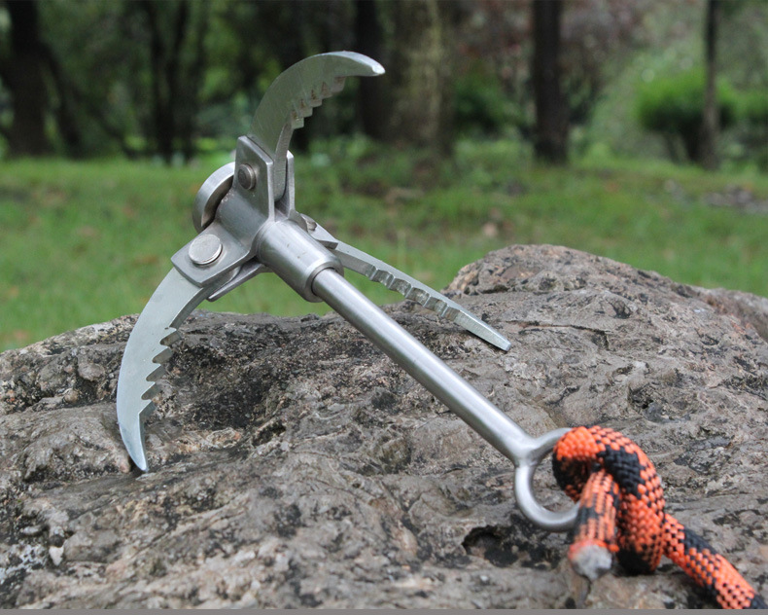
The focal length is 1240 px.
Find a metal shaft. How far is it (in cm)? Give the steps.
Pixel: (423, 365)
Edges: (318, 275), (526, 454)
Span in pixels = sqrt((526 - 318)^2 + (454 - 275)^2) = 274 px
Actual span: about 9.7 cm
Distance = focal length * actual span / span in pixels = 1240 * 9.7 / 274 = 43.9 cm
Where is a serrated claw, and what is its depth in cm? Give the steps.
Pixel: (151, 356)
Edges: (125, 448), (178, 272)
Span in pixels = sqrt((178 - 125)^2 + (448 - 272)^2) = 184 px
Actual span: about 7.0 cm
Distance = focal length * actual span / span in pixels = 1240 * 7.0 / 184 = 47.2 cm
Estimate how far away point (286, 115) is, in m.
0.463
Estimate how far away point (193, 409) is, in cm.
50.3
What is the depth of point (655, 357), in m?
0.532
